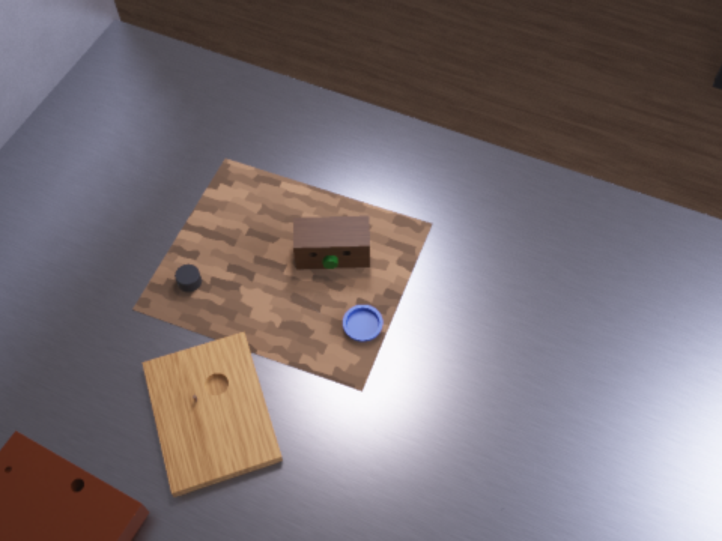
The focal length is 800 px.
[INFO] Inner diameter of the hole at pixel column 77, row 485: 1.6 cm
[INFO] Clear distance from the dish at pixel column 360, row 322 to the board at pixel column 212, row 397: 12.6 cm
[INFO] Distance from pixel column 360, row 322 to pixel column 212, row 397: 21.6 cm
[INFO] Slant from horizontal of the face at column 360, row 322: 1 deg
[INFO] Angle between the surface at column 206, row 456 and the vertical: 90 deg
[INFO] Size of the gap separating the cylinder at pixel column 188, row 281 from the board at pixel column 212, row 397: 9.0 cm
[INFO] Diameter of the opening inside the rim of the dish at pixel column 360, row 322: 4.4 cm
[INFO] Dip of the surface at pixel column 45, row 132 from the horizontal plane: 0 deg
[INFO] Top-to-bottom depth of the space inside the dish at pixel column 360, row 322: 0.8 cm
